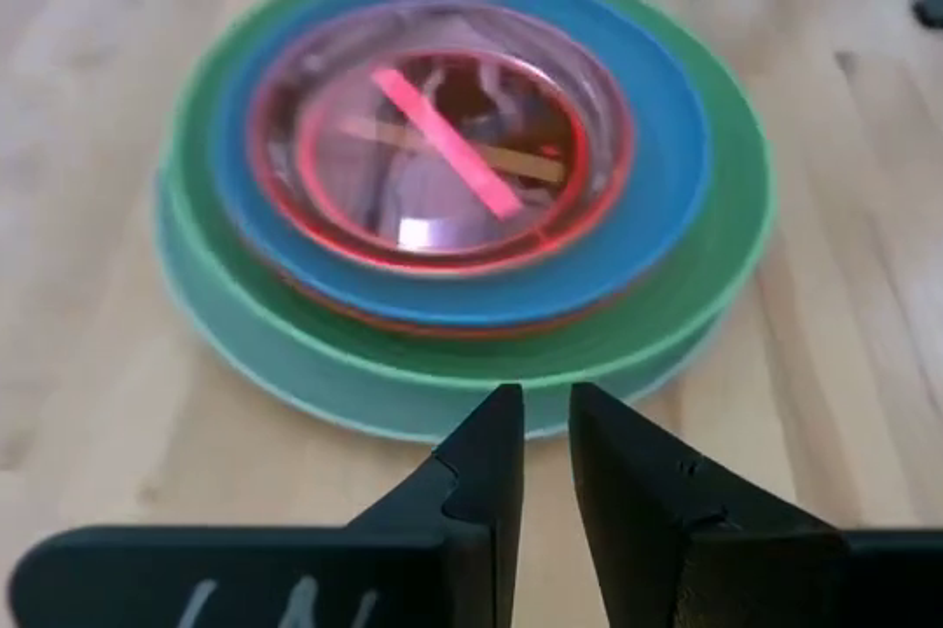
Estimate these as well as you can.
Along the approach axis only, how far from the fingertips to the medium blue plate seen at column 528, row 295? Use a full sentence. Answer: Along where the gripper points, the separation between its tips and the medium blue plate seen at column 528, row 295 is 9.2 cm.
